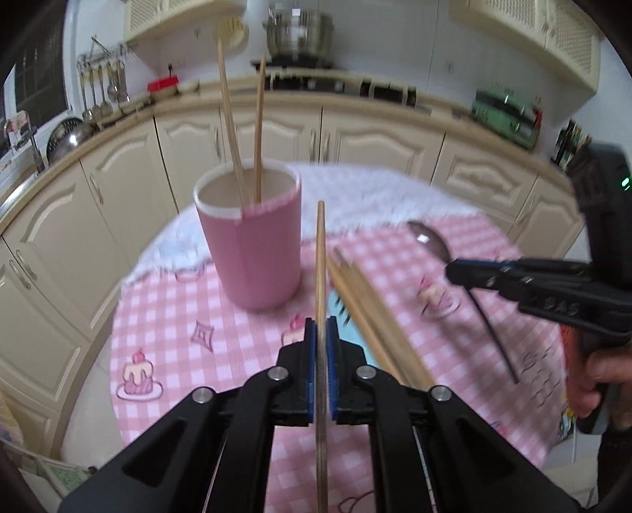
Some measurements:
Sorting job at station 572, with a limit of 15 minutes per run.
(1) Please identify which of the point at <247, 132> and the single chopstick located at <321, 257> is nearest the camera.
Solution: single chopstick located at <321, 257>
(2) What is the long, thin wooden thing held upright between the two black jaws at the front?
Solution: A chopstick
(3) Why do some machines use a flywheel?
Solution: A flywheel stores spinning energy and helps keep the machine's speed steady.
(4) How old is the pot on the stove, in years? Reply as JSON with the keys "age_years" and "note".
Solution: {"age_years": null, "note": "The pot's age can't be told from the photo."}
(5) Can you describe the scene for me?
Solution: This is a kitchen with cream cabinets along the walls and a table covered by a pink and white checked cloth. A pink cup, some wooden sticks and a spoon are on the table. Black gripper jaws reach in from the bottom, and another black gripper is held by a hand on the right.
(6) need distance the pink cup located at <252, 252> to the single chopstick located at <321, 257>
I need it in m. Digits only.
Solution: 0.050
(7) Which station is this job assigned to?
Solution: Station 572
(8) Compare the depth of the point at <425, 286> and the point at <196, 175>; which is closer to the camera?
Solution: point at <425, 286>
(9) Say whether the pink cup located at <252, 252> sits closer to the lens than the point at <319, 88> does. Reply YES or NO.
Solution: YES
